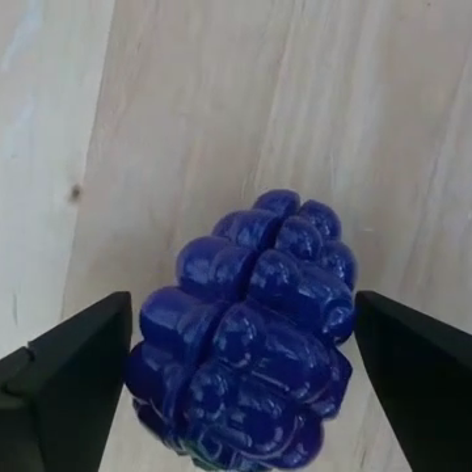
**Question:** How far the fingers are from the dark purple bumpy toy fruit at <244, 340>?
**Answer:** 3 cm.

